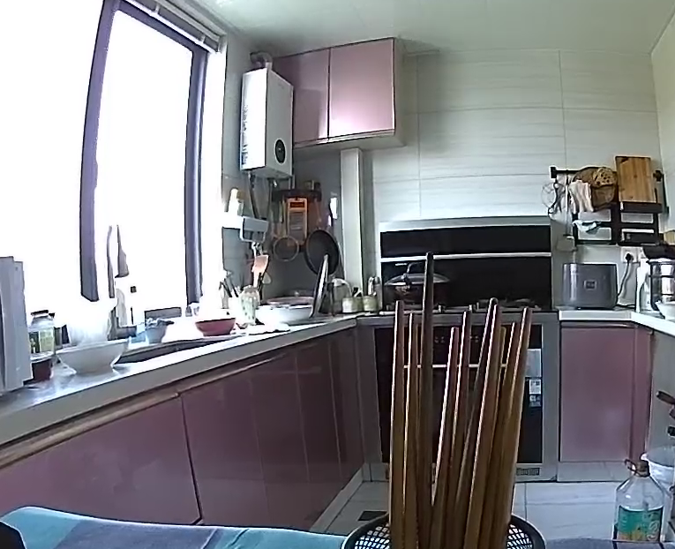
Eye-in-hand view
Question: Tell me the distance from the viewpoint to the plastic bottle near x=641, y=501.
(A) 1.4 m
(B) 0.9 m
(C) 0.6 m
(D) 0.4 m
Answer: A

Question: So how far is the plastic bottle near x=641, y=501 from point x=325, y=92?
(A) 0.4 m
(B) 1.3 m
(C) 2.4 m
(D) 0.7 m
Answer: C

Question: Need depth of point x=547, y=280 from the camera.
(A) 2.6 m
(B) 1.3 m
(C) 0.7 m
(D) 0.3 m
Answer: A

Question: What is the true 3D distance from point x=547, y=280 to point x=423, y=248?
(A) 0.6 m
(B) 0.4 m
Answer: A

Question: What's the z-distance of point x=32, y=205 from the camera?
(A) 1.0 m
(B) 2.4 m
(C) 1.5 m
Answer: C

Question: Say which is nearer to the lens: point x=423, y=248 or point x=74, y=124.
(A) point x=423, y=248
(B) point x=74, y=124
Answer: B

Question: distance from camera to point x=325, y=92?
(A) 5.5 m
(B) 21.1 m
(C) 2.8 m
(D) 10.8 m
Answer: C

